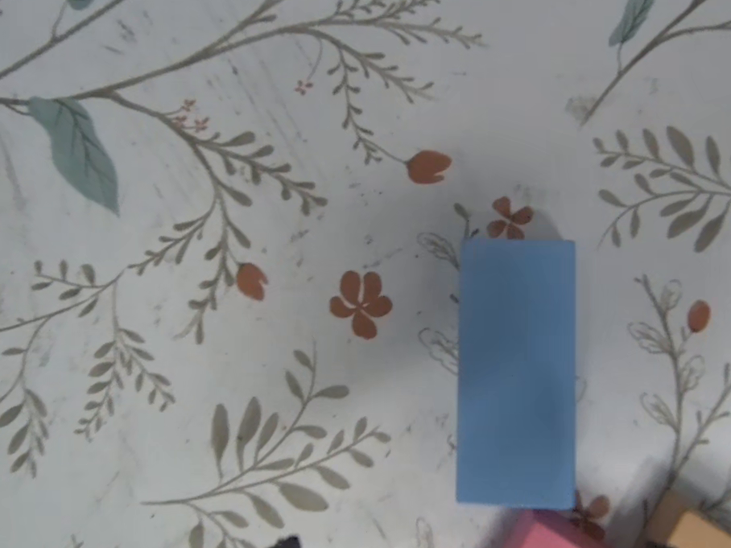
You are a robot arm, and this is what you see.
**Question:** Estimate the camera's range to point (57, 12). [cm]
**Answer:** 17.9 cm

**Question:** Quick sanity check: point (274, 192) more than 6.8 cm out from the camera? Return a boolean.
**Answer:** true

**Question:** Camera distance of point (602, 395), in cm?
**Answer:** 13.6 cm

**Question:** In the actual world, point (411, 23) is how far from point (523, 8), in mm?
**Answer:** 32 mm

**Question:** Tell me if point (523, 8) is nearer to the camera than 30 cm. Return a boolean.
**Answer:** true

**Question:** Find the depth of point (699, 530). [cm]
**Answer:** 11.6 cm

